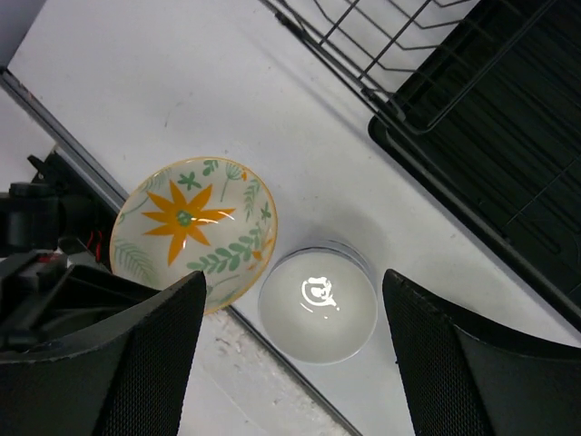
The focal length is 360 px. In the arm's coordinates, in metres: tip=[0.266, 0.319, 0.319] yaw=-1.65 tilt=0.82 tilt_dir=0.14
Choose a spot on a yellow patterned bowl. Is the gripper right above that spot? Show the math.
Yellow patterned bowl: at (202, 215)
Going straight down, the gripper lands at: (353, 217)
Offset right in the image ≈ -0.106 m
Offset up in the image ≈ 0.013 m
Image right, in the arm's axes = (cos(yaw), sin(yaw)) = (cos(-1.65), sin(-1.65)) = (-0.079, -0.997)
Image up, in the arm's axes = (-sin(yaw), cos(yaw)) = (0.997, -0.079)
Move = offset right * image right + offset up * image up = -0.106 * (-0.079, -0.997) + 0.013 * (0.997, -0.079) = (0.021, 0.105) m
Target = tip + move = (0.266, 0.319) + (0.021, 0.105) = (0.287, 0.424) m
Distance to move = sqrt(0.021^2 + 0.105^2) = 0.107 m
Lined up (within 0.02 m)? 0.107 >= 0.02, so no
